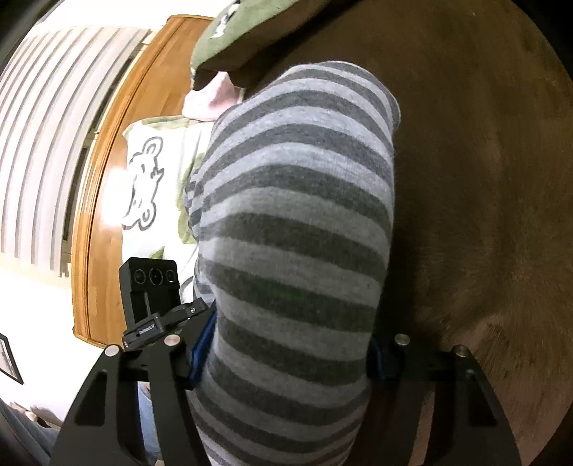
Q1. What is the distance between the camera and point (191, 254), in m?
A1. 0.436 metres

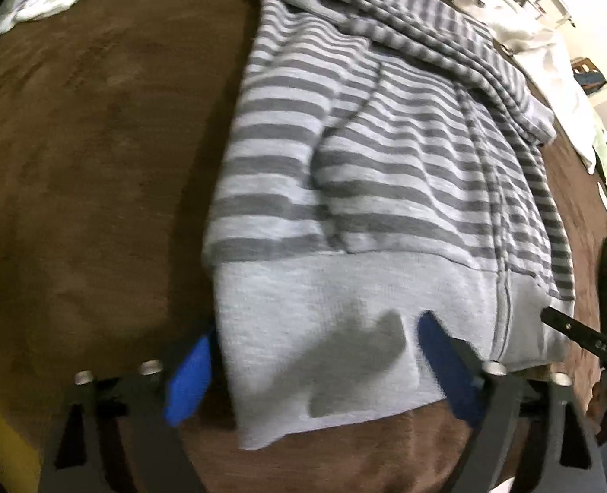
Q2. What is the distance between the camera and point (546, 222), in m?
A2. 0.217 metres

